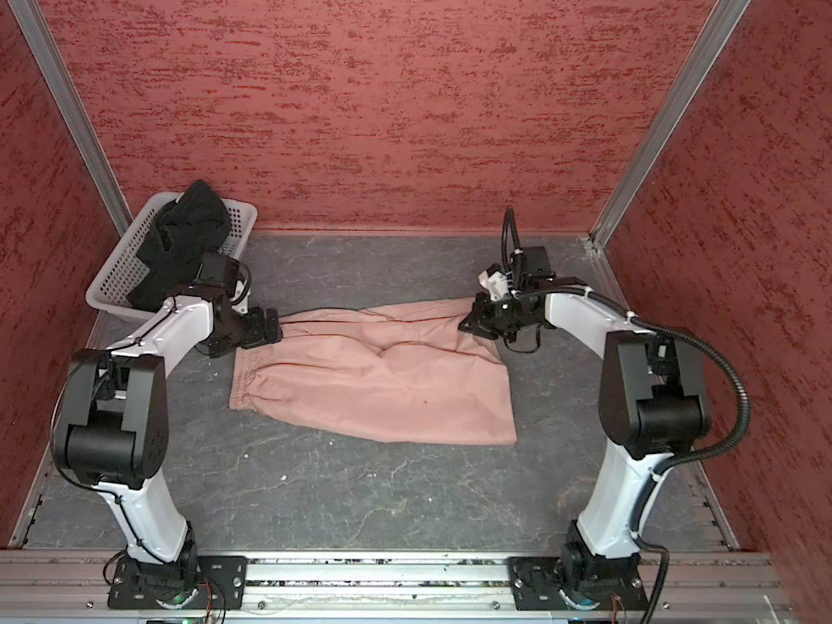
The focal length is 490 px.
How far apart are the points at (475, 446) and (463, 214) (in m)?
0.57
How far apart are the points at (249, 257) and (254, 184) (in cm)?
17.4
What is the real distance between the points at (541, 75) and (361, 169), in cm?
40.4
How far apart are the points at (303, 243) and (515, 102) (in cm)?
56.8
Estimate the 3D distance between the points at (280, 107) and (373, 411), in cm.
62.3
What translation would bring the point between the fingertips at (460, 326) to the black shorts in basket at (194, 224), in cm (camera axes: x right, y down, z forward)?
-57.4, -22.1, 13.1
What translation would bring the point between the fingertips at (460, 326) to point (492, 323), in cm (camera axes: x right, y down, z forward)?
3.4, -1.4, -10.0
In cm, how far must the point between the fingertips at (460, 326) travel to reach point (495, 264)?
14.2
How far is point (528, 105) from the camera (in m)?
0.99
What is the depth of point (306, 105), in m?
0.99
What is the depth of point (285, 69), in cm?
93.2
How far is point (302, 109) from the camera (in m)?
0.99
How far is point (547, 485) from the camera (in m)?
0.86
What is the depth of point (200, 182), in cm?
113.3
